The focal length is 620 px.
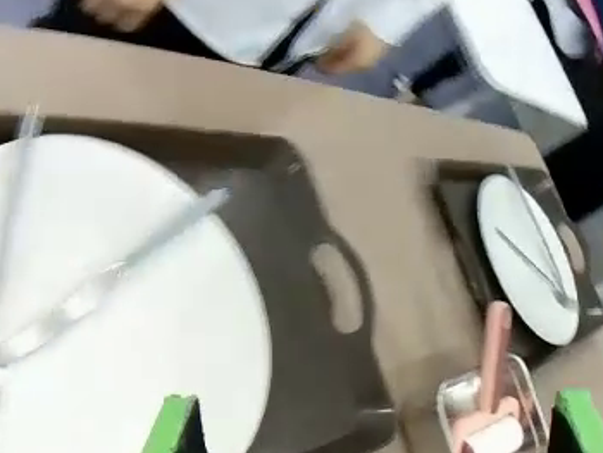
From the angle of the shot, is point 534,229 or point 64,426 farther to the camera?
point 534,229

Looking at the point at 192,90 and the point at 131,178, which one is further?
the point at 192,90

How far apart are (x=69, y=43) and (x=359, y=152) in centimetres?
34.5

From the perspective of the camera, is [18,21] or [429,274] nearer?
[429,274]

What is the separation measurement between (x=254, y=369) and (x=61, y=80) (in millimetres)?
266

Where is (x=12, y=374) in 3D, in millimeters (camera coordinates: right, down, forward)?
(-172, 86, 337)

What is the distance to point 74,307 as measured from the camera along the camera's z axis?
380mm

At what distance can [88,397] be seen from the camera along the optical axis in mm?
364

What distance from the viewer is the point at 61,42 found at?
1.548 feet

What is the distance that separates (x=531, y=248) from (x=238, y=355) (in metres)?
0.614

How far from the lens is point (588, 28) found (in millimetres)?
2048

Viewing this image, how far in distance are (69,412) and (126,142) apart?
206 millimetres

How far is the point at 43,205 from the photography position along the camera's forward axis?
39.2 centimetres

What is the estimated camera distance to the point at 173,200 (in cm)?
46.2

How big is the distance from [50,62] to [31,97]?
40 mm

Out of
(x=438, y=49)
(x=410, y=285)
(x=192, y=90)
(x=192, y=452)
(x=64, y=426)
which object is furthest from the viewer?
(x=438, y=49)

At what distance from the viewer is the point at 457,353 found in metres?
0.667

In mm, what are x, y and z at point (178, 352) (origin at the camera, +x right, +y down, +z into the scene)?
(-86, 86, 420)

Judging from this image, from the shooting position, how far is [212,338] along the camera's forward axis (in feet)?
1.446

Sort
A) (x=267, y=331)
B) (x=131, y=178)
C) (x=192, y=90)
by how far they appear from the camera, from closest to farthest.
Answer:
1. (x=131, y=178)
2. (x=267, y=331)
3. (x=192, y=90)

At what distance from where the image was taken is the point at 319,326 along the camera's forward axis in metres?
0.537

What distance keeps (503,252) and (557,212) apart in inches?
10.73

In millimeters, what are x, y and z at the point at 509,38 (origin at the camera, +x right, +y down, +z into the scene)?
(481, -446, 1372)
